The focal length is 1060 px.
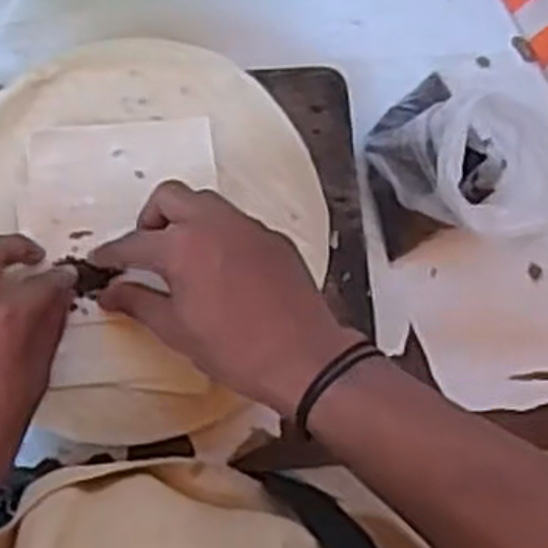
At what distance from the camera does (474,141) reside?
608 mm

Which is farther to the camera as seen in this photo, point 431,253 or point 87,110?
point 431,253

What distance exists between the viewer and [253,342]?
481mm

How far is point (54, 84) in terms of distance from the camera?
21.62 inches

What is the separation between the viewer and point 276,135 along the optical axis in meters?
0.570

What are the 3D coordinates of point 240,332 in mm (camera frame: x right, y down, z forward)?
(-15, 26, 481)

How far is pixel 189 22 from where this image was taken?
23.15 inches

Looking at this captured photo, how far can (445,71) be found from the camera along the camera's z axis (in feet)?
2.031

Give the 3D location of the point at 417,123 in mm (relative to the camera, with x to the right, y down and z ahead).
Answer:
(76, -81, 569)

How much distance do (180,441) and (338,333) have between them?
135 millimetres

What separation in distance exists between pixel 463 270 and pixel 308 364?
16.8 centimetres

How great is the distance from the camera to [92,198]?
55.1 cm

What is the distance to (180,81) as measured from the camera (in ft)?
1.850

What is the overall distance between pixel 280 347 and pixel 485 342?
176mm

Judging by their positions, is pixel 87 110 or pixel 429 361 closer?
pixel 87 110

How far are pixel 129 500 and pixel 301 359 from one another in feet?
0.320

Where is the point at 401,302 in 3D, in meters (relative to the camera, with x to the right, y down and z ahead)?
(0.071, 0.015, 0.604)

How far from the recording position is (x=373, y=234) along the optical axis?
1.972ft

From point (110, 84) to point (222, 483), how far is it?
0.215 metres

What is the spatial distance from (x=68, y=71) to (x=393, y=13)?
0.194 metres
